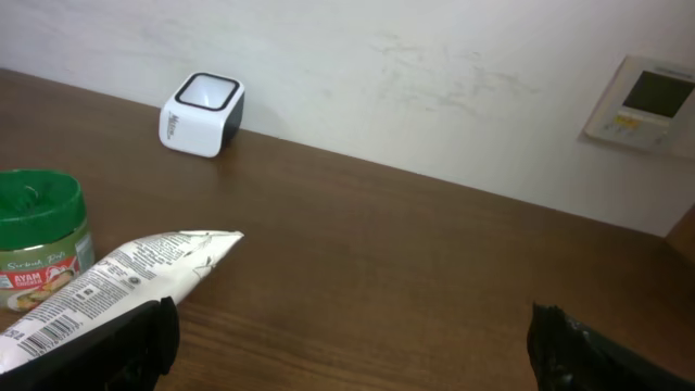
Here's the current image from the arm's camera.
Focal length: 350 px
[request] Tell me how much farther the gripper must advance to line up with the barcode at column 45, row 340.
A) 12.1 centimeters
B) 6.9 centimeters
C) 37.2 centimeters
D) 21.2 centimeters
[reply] B
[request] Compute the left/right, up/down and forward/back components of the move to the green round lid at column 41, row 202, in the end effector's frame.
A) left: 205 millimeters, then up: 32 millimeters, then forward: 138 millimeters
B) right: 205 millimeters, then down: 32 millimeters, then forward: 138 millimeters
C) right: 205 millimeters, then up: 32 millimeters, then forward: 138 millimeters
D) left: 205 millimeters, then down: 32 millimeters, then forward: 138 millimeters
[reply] D
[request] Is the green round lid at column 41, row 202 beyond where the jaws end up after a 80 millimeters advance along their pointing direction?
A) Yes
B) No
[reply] A
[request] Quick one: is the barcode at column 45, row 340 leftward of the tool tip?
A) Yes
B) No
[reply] A
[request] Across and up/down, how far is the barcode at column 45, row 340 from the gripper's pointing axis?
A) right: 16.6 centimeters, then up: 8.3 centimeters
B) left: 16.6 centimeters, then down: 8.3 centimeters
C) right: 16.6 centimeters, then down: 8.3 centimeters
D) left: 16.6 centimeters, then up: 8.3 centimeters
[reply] B
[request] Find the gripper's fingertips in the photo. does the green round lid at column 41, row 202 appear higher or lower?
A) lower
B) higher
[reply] B
